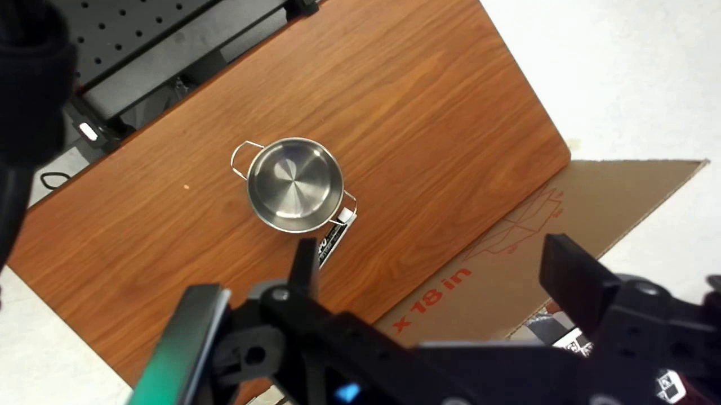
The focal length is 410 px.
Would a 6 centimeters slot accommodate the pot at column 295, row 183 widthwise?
No
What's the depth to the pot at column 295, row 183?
Roughly 46.7 centimeters
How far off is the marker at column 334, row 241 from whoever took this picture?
Roughly 48.0 centimeters
